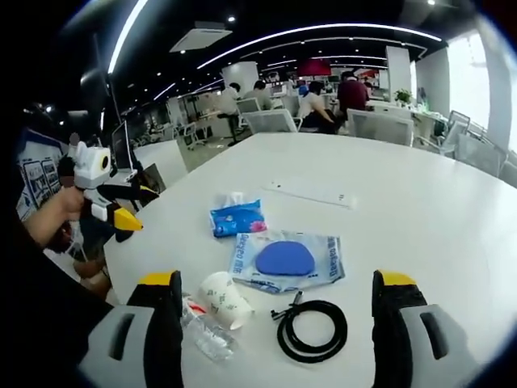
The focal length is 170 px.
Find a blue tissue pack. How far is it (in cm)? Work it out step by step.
Pixel: (238, 218)
Opposite edges: (212, 224), (262, 214)
Apparent span = sqrt((262 - 212)^2 + (224 - 214)^2) = 51 px
Real span: about 12.9 cm
Depth = focal length * real span / apparent span = 170 * 12.9 / 51 = 43.0 cm
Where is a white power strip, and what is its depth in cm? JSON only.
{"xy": [311, 194], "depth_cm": 50.5}
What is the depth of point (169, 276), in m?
0.082
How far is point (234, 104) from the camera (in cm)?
305.2
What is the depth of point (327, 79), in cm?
277.0
